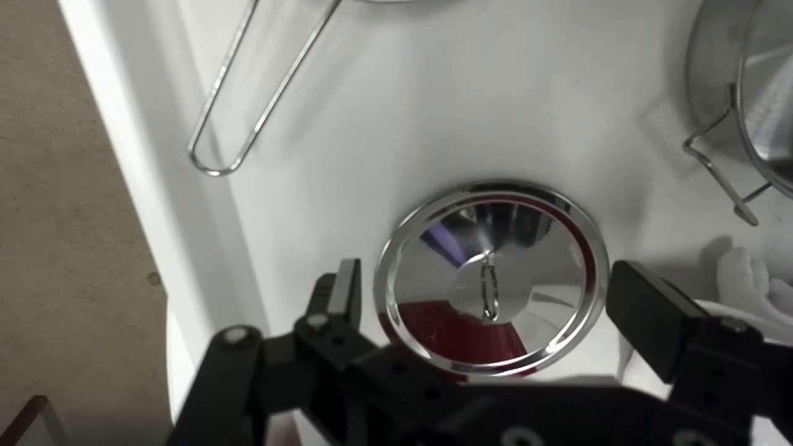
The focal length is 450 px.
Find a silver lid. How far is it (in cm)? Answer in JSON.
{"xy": [427, 279], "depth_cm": 19.7}
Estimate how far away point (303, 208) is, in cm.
19.2
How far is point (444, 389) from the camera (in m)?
0.09
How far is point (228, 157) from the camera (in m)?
0.18
